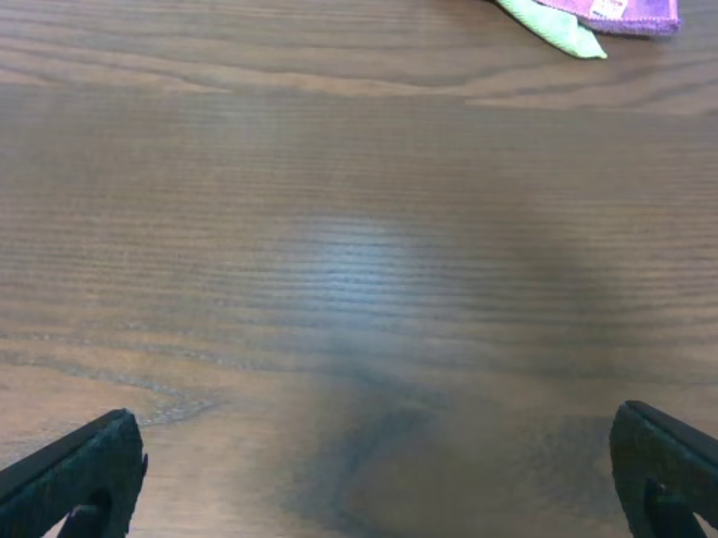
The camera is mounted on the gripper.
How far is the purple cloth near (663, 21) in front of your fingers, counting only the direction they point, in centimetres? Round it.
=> 28 centimetres
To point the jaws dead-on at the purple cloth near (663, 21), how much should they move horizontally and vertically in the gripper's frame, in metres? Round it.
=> 0.19 metres to the right / 0.09 metres up
